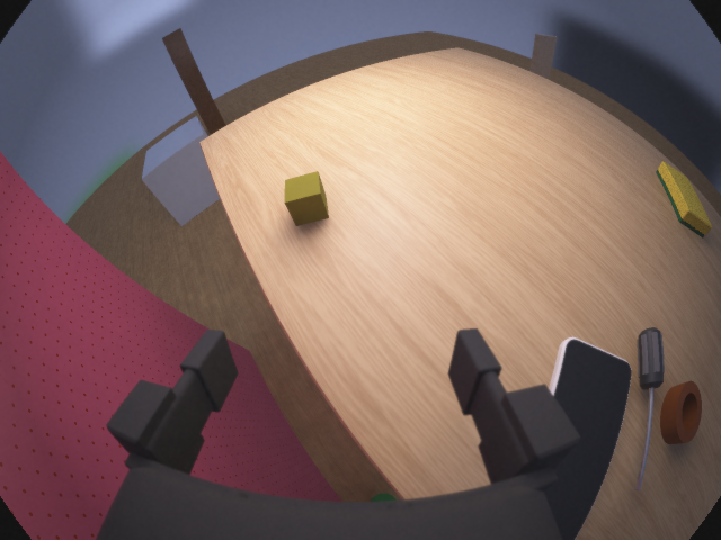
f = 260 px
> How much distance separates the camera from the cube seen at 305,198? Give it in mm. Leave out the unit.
199
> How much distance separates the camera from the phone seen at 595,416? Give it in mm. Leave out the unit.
103
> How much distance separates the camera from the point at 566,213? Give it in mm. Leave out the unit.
193
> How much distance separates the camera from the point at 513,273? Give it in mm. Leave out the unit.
173
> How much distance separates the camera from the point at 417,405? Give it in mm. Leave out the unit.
140
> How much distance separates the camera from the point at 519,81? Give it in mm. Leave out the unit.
361
